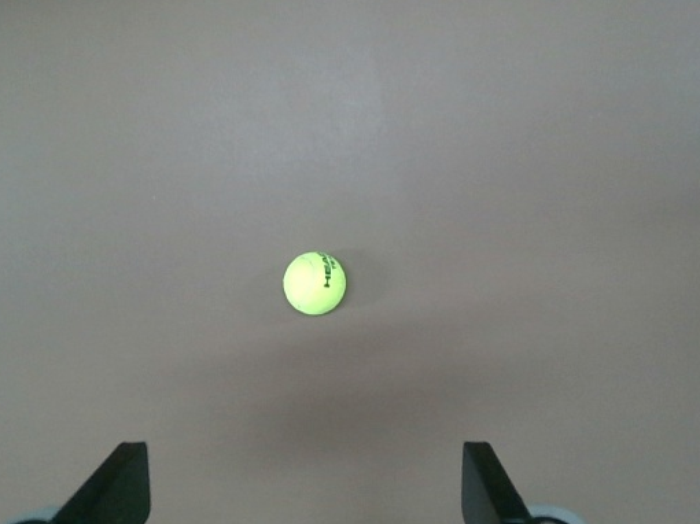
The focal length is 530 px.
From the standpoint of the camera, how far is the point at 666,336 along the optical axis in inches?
23.71

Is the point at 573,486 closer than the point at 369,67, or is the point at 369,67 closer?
the point at 369,67

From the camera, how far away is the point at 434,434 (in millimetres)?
612

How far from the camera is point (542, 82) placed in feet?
1.871

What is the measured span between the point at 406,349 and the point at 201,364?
233mm

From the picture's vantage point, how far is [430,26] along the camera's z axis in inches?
22.15

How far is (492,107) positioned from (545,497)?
44.8cm

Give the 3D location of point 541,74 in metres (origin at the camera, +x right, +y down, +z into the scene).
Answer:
(0.206, -0.202, 0.570)

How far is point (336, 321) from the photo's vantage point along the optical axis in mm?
598

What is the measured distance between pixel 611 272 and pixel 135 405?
55.8 centimetres

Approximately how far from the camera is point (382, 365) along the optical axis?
1.981ft

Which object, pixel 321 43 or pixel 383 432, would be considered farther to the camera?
pixel 383 432

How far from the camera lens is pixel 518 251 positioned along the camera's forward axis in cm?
59.0

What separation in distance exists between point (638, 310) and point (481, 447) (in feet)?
1.767

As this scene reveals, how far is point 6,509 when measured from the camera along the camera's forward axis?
61.7 cm

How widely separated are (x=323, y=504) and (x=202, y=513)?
0.141m

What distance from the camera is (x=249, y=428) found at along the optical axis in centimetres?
61.0

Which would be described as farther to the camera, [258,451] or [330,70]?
[258,451]

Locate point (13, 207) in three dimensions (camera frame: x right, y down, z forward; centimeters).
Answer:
(-37.5, -6.0, 57.9)

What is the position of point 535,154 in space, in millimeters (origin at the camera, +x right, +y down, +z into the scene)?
(202, -117, 579)

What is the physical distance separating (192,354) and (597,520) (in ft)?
1.659
